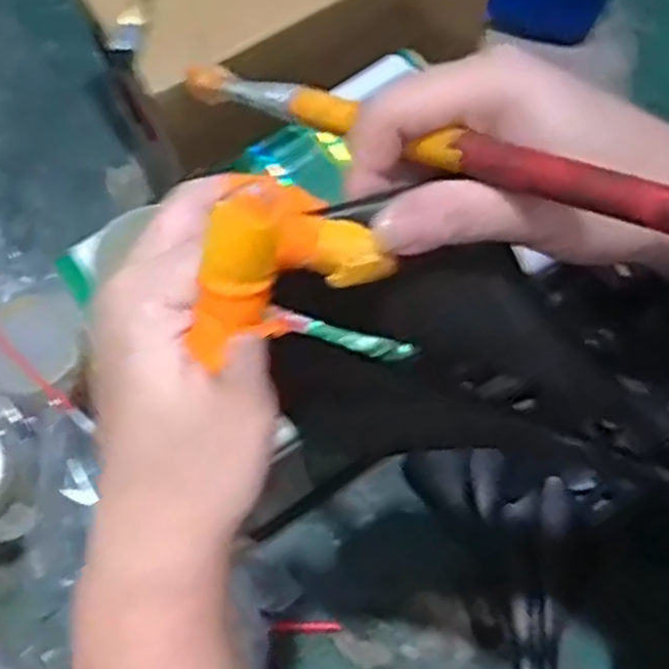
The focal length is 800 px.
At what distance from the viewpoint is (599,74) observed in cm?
101.3

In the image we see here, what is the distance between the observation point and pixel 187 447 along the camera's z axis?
0.223m

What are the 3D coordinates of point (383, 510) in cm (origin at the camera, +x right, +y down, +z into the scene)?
(4.8, 17.2, 77.2)

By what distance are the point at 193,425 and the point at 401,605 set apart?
58.4 cm

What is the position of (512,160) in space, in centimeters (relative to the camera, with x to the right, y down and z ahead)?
(5.4, -5.2, 24.1)

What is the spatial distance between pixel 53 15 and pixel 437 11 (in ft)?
1.650

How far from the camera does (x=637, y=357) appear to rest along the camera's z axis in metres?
0.316

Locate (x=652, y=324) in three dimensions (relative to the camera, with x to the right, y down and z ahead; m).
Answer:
(0.122, -0.004, 0.308)

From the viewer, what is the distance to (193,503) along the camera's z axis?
0.228 metres

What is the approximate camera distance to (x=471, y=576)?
0.750 metres

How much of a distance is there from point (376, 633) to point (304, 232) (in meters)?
0.581

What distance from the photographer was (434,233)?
0.839 feet

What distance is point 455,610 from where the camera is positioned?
0.742 metres

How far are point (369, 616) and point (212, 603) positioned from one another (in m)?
0.542

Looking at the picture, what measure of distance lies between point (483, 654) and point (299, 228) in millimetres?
597

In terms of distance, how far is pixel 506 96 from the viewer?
0.827 feet

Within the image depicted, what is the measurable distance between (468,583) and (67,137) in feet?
2.197

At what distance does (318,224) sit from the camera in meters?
0.251
